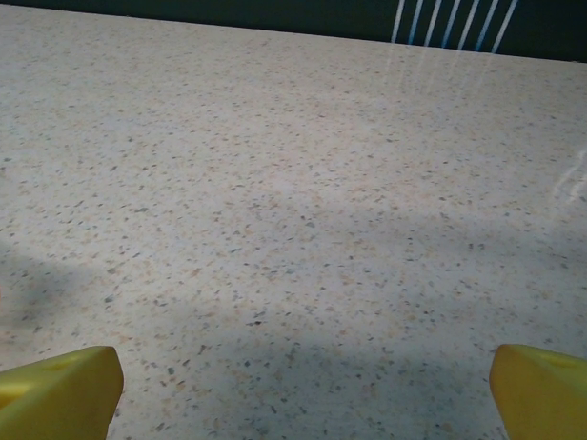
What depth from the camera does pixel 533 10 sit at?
0.373m

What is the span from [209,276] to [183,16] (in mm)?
354

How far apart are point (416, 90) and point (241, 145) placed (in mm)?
174

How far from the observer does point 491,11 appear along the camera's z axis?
37.9 centimetres

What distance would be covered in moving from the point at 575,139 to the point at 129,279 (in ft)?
1.111

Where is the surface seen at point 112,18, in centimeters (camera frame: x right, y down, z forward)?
(-20.0, -22.3, 41.7)

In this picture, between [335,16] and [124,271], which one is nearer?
[124,271]

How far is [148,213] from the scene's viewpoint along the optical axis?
22.1 centimetres

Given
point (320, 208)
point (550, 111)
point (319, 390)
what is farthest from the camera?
point (550, 111)

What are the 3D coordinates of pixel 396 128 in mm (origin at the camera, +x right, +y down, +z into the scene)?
(81, -72, 293)

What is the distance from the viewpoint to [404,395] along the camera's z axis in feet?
0.511

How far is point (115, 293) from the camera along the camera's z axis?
184 millimetres

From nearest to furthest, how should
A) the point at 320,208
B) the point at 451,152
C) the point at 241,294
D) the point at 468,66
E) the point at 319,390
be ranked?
the point at 319,390, the point at 241,294, the point at 320,208, the point at 451,152, the point at 468,66

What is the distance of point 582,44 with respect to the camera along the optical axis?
1.278 ft

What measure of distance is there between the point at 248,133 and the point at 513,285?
0.655ft

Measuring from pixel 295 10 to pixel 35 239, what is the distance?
0.341 metres

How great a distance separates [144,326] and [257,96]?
0.698 feet

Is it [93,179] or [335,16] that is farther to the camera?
[335,16]

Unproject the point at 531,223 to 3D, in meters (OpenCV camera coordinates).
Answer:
(0.148, 0.002, 0.228)

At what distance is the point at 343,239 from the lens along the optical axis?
213 millimetres

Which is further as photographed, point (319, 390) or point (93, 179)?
point (93, 179)

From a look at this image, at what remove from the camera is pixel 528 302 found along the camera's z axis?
18.9 cm

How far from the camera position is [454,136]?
11.32 inches
